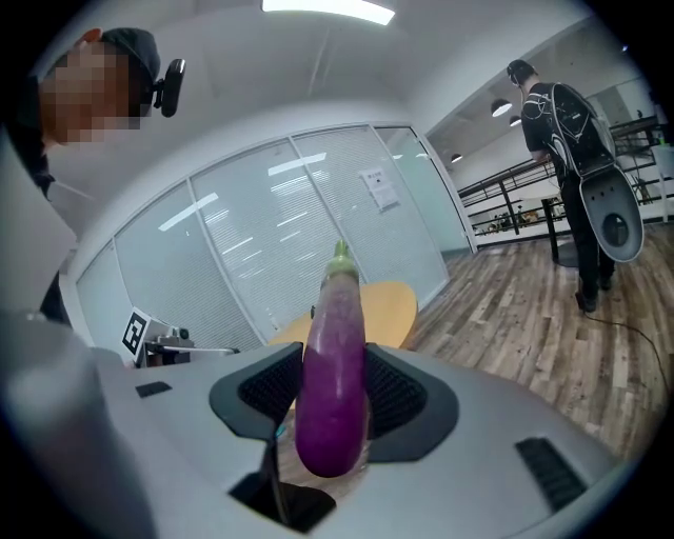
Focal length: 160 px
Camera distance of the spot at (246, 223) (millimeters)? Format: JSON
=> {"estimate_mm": 1267}
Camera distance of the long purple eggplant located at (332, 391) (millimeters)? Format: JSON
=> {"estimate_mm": 78}
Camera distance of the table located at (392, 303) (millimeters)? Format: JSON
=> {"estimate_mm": 721}
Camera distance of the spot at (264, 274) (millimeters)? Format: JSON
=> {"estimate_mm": 1295}
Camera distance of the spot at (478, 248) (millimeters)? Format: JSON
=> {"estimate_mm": 2176}
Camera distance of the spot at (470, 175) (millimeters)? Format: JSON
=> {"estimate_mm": 2795}
